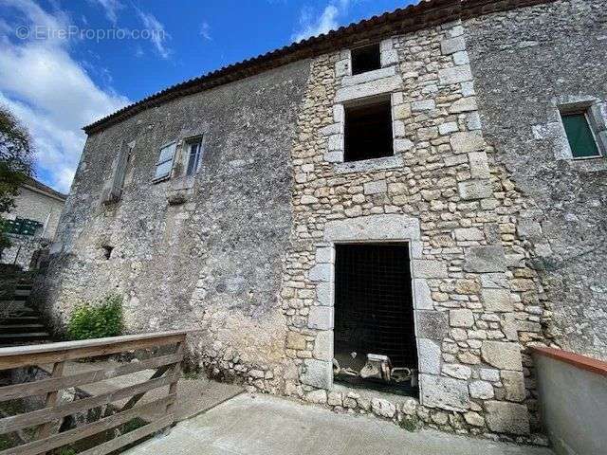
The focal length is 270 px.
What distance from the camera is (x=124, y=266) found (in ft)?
19.4

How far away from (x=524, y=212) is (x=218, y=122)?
19.1ft

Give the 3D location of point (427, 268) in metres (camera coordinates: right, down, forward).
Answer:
(1.65, 0.55, 3.54)

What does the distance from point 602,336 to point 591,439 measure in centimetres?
140

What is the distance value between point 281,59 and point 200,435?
6.39 m

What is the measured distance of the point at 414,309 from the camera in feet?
11.4

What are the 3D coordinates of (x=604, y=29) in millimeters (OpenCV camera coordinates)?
(4451, -2923, 3920)

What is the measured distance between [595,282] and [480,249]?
1.20 meters

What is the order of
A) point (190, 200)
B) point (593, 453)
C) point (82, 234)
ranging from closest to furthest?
point (593, 453) < point (190, 200) < point (82, 234)

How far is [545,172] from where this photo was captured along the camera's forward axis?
11.5 ft

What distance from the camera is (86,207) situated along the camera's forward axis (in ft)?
24.8

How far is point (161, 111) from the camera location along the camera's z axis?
719cm

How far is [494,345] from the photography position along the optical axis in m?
3.06

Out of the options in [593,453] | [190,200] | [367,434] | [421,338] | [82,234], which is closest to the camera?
[593,453]

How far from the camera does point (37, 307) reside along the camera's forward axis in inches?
276

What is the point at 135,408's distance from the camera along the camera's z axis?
8.25 ft

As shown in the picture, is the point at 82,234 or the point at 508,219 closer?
the point at 508,219

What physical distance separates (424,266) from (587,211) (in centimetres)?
204

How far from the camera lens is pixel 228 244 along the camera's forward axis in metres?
4.82

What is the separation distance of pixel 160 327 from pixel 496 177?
19.6 feet

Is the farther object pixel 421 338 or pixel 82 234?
pixel 82 234

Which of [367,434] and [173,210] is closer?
[367,434]

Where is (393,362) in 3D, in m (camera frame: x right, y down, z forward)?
(1.54, 2.32, 4.56)
